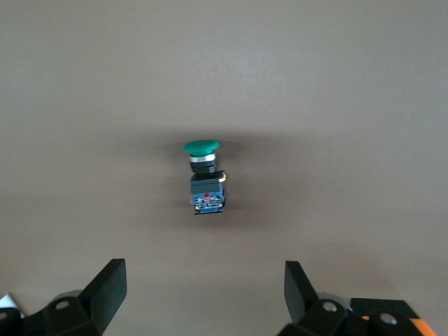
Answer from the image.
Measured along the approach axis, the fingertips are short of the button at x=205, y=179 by 13.1 cm.
